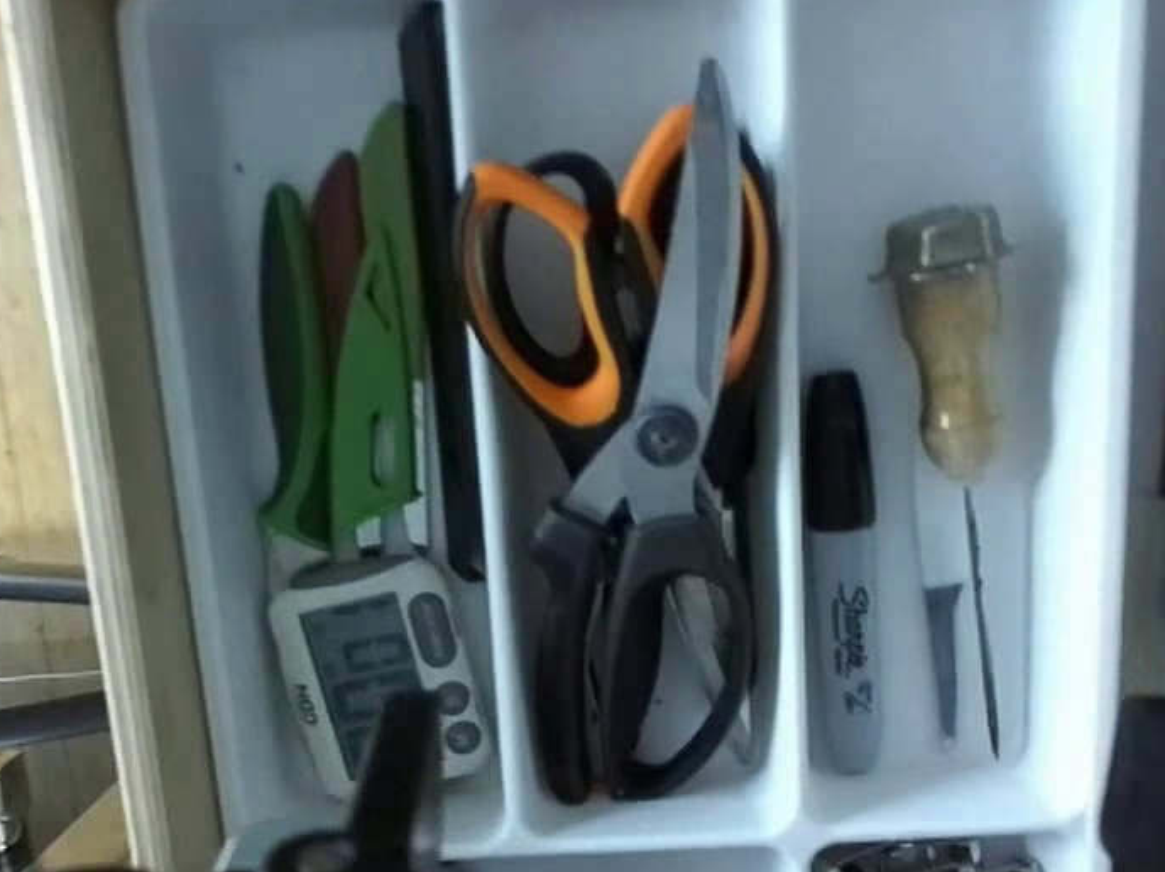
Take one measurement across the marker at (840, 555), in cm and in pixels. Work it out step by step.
Actual size ≈ 13.6 cm
Opposite edges: (834, 372), (848, 772)
Apparent size = sqrt((848 - 834)^2 + (772 - 372)^2) = 400 px
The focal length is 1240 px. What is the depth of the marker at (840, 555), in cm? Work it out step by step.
Distance = focal length * actual size / apparent size = 1240 * 13.6 / 400 = 42.2 cm
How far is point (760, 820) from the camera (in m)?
0.411
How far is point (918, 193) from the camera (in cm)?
38.7
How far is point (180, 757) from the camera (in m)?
0.383
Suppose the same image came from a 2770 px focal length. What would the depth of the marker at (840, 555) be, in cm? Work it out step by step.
Distance = focal length * actual size / apparent size = 2770 * 13.6 / 400 = 94.2 cm
